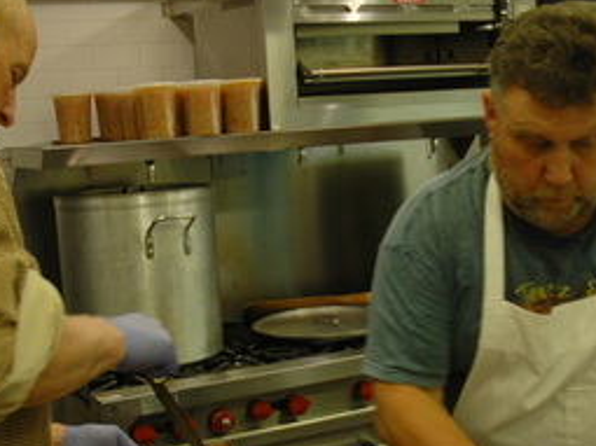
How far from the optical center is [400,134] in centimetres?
363

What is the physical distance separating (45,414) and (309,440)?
5.07 ft

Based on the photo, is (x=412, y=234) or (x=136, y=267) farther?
(x=136, y=267)

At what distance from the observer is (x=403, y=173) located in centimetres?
419

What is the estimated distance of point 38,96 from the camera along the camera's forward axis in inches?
148

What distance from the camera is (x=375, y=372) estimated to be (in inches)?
73.7

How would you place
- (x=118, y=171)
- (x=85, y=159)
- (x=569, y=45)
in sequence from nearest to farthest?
(x=569, y=45), (x=85, y=159), (x=118, y=171)

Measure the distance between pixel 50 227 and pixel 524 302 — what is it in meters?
2.10

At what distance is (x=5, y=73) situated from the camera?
1.86 m

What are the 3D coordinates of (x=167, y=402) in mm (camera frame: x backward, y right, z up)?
(-2020, -244, -335)

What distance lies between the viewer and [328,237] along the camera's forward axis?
160 inches

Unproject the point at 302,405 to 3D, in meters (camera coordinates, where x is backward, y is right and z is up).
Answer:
(-3.16, 0.01, -0.53)

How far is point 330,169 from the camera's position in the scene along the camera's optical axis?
4.07 meters

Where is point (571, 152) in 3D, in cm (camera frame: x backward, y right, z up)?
(-175, 43, 11)

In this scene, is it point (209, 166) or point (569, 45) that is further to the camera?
point (209, 166)

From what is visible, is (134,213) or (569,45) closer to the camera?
(569,45)

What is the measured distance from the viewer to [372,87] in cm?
368

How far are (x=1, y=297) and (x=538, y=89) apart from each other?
33.9 inches

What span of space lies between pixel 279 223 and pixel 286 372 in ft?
3.13

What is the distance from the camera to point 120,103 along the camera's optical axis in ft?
10.7

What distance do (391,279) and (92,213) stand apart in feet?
4.70

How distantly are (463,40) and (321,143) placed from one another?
86 centimetres

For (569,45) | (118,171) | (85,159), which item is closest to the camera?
(569,45)
